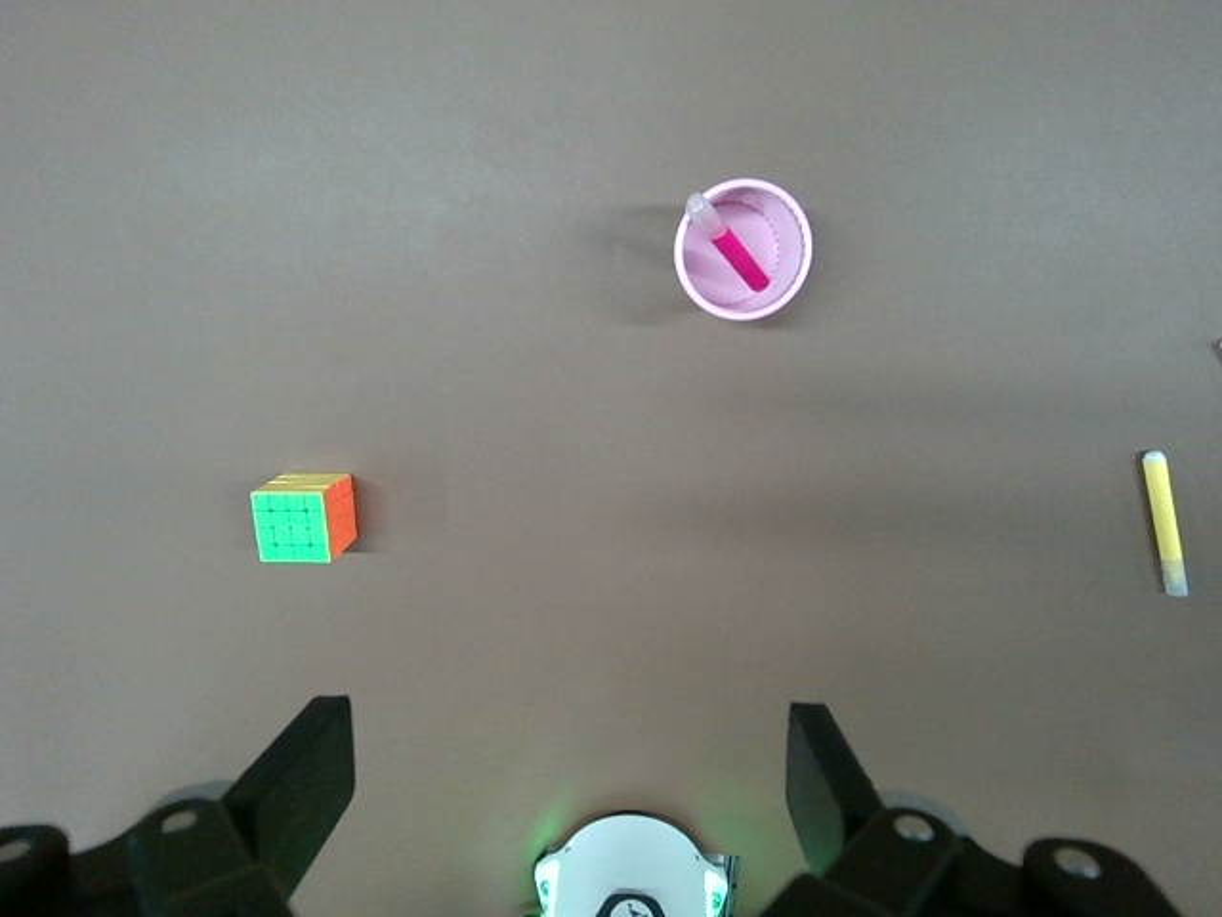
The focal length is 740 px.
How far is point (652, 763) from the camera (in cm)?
69.1
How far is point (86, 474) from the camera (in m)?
0.64
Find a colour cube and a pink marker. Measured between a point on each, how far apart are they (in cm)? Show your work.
Colour cube: at (302, 511), depth ≈ 58.2 cm
Pink marker: at (701, 211), depth ≈ 46.3 cm
Offset across the image ≈ 35.9 cm
Depth offset = 58.2 - 46.3 = 11.9 cm
Straight-line distance = sqrt(offset across the image^2 + depth offset^2) = sqrt(35.9^2 + 11.9^2) = 37.8 cm
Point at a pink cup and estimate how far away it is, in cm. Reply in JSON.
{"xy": [766, 218], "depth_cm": 54.7}
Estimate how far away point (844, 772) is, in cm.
12.1
